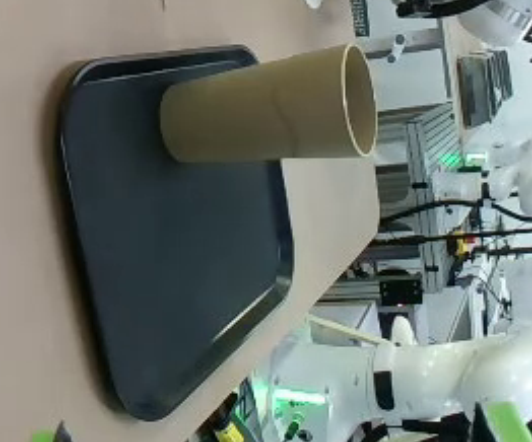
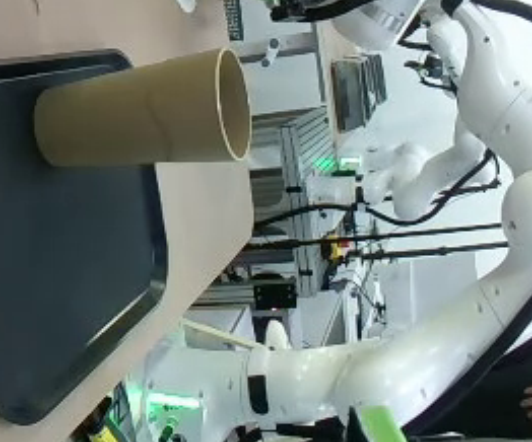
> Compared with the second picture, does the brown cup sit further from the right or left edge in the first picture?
Left.
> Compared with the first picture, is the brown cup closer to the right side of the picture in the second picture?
No.
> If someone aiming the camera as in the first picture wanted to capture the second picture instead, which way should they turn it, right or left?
Right.
